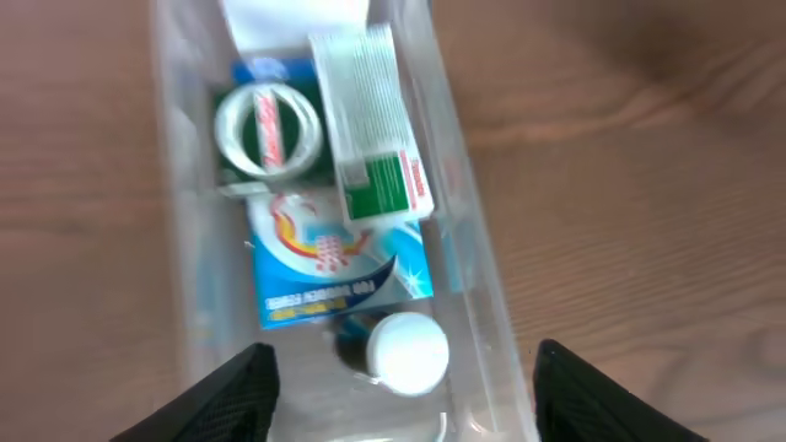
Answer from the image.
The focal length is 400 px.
Query: Need to move the gripper away from the tape roll at pixel column 267, row 129 — which way sideways should it go? Return JSON.
Result: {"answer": "right"}
Query: Which way — right or left — should the gripper move to back off from the blue packet at pixel column 340, row 270? Return JSON.
Result: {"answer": "right"}
Query: I need the image direction: is the blue packet at pixel column 340, row 270 up or down from the tape roll at pixel column 267, row 129 in this shot? Return JSON.
Result: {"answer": "down"}
Query: Is the gripper's fingertip position past the tape roll at pixel column 267, row 129 after moving 70 millimetres forward? Return JSON.
Result: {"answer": false}
